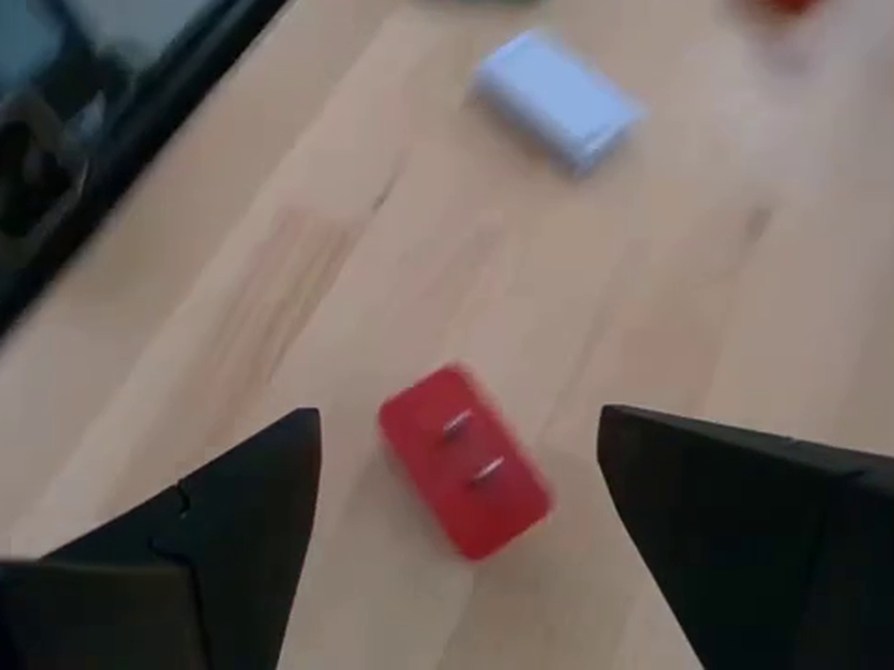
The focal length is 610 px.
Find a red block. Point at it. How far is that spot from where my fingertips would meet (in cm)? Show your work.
Where the fingertips would meet: at (471, 437), depth ≈ 10.9 cm
Red block: at (464, 460), depth ≈ 15.3 cm
Ahead = object depth − fingertip depth = 15.3 − 10.9 = 4.4 cm
Right of the fingertips ≈ 0.2 cm
Down from the fingertips ≈ 1.3 cm
Distance = √(ahead² + right² + down²) = √(4.4² + 0.2² + 1.3²) = 4.6 cm
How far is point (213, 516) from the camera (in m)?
0.066
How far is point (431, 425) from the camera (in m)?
0.156
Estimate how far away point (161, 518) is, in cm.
6.6
